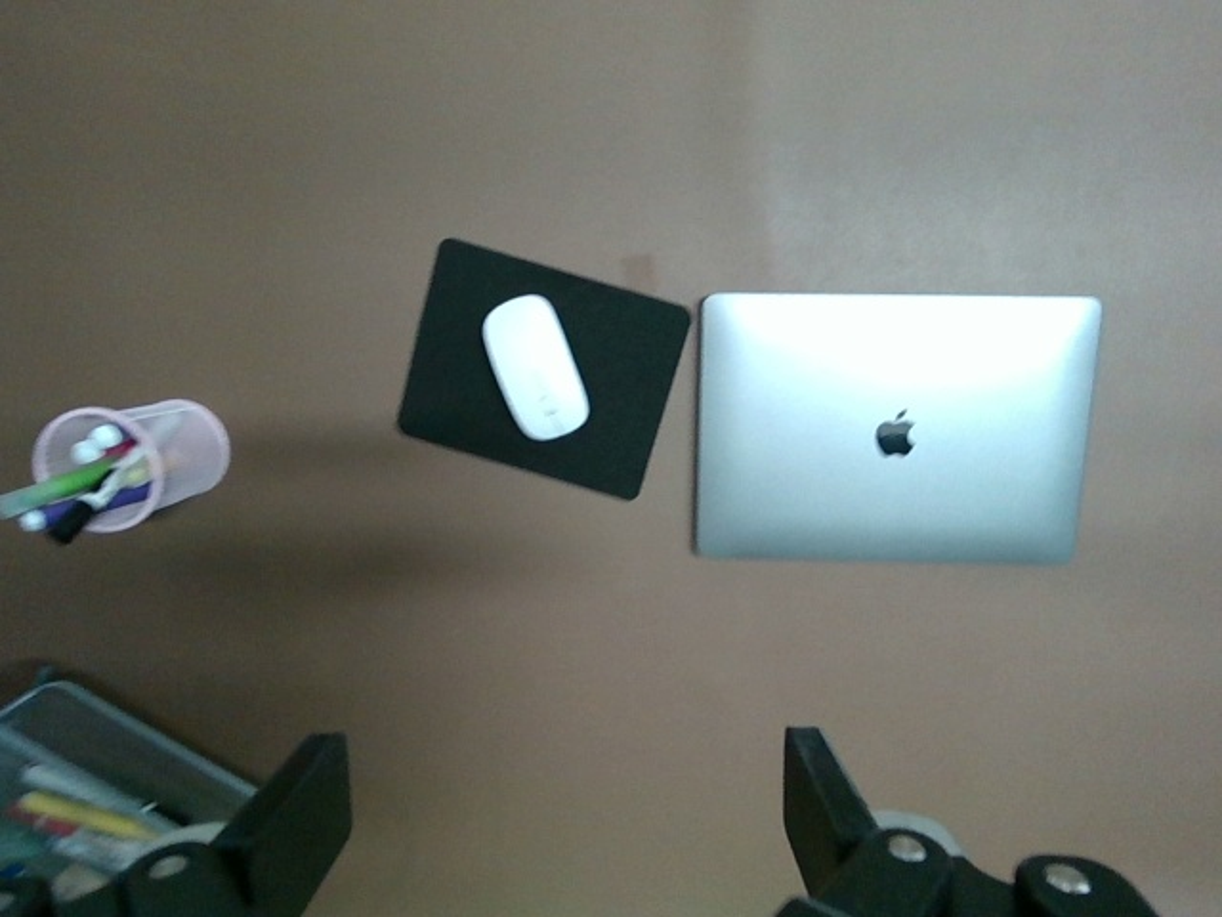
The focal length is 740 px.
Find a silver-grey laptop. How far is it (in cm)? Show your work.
Position in the image: (881, 428)
Edges: (699, 424), (1086, 430)
Span in the image = √((1086 - 699)² + (430 - 424)²) = 387 px
Actual span ≈ 30.3 cm
Distance from the camera = focal length × actual span / span in the image = 740 × 30.3 / 387 = 57.9 cm
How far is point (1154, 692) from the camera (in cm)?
61.4
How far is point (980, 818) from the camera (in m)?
0.642
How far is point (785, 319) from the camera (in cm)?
57.0
